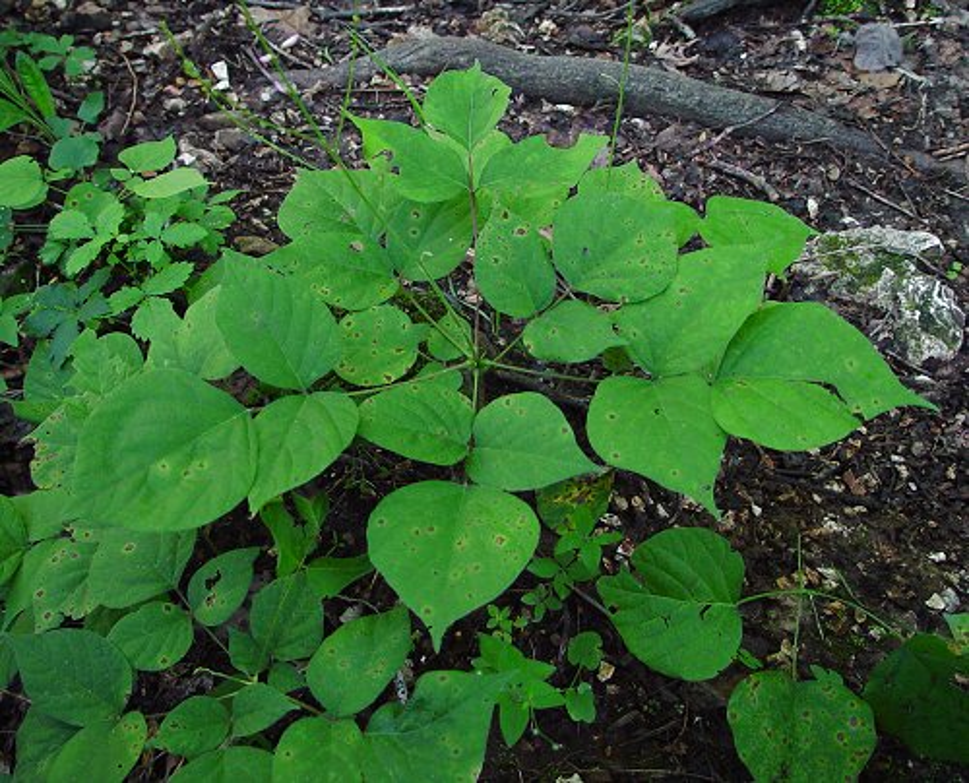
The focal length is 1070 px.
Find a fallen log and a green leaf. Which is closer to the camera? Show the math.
Fallen log: pixel (638, 93), depth ≈ 107.4 cm
Green leaf: pixel (816, 357), depth ≈ 67.1 cm
Compare the depths: 67.1 < 107.4
Closer to the camera: green leaf
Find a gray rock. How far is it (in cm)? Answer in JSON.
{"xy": [888, 287], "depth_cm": 91.7}
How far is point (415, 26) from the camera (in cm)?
118.8
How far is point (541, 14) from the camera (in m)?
1.208
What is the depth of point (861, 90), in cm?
109.8
